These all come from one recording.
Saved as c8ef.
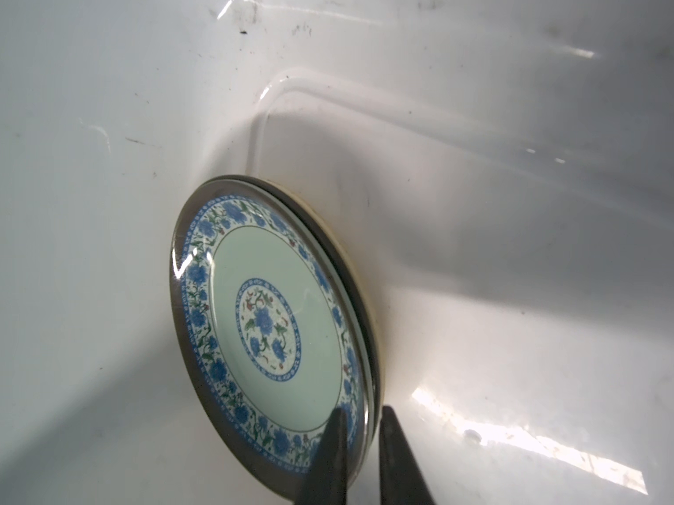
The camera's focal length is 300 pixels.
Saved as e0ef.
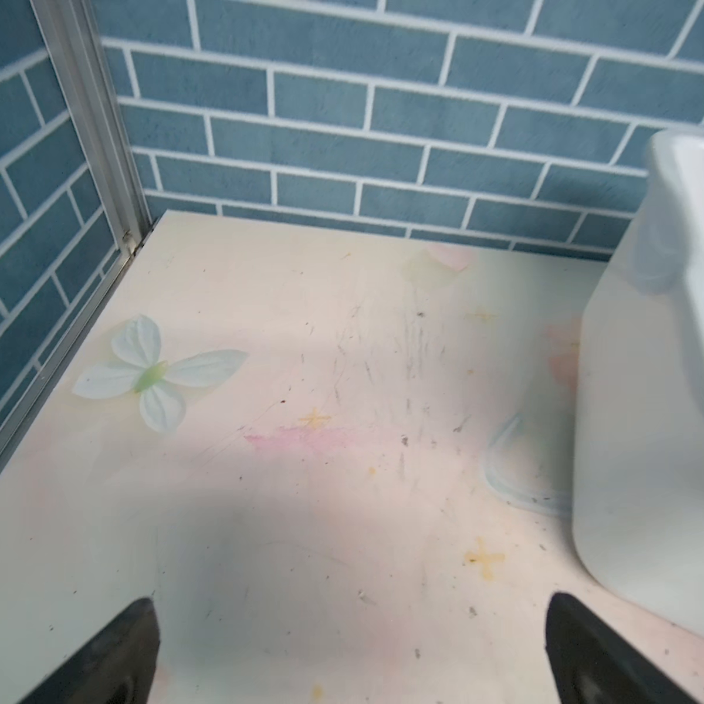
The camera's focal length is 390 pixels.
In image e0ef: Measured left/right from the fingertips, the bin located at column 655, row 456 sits 13.0 cm to the right.
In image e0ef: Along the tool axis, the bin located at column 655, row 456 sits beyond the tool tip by 7.2 cm.
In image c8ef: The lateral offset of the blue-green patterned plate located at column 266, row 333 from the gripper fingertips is 4.5 cm to the left.
